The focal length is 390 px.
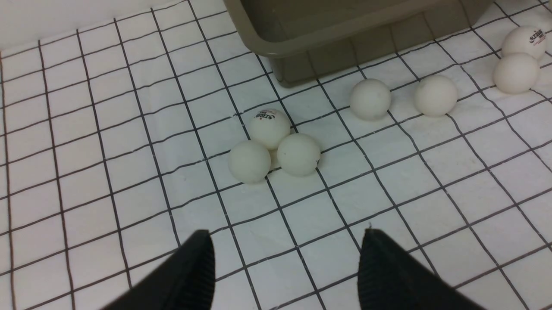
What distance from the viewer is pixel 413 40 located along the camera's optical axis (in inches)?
16.74

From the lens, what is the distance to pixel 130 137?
40.4 cm

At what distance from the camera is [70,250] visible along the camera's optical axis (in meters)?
0.345

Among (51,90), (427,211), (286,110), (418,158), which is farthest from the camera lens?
(51,90)

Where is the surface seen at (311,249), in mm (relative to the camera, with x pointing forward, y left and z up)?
(334, -29, -77)

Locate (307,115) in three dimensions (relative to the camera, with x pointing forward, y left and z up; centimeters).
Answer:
(40.4, -3.1, 4.7)

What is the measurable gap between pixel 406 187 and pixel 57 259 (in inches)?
12.46

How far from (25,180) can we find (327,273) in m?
0.305

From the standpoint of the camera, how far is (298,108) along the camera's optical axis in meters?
0.409

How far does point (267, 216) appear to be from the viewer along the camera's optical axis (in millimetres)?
350

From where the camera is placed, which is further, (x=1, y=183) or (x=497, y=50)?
(x=497, y=50)

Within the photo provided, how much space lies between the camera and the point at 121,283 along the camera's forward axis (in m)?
0.328

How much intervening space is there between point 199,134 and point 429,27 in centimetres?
26.4

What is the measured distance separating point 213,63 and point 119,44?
0.401 ft

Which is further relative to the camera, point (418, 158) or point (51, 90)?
point (51, 90)

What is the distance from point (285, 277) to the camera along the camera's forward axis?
32.3 centimetres

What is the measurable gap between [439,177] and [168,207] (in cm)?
25.2

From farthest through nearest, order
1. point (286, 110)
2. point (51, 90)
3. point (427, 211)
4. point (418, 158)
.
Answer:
point (51, 90)
point (286, 110)
point (418, 158)
point (427, 211)

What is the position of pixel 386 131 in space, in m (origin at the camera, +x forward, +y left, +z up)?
(0.388, -0.108, 0.028)

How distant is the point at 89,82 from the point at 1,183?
0.139 metres

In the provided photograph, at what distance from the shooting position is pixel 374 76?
424mm

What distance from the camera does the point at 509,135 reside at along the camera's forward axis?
1.240 feet
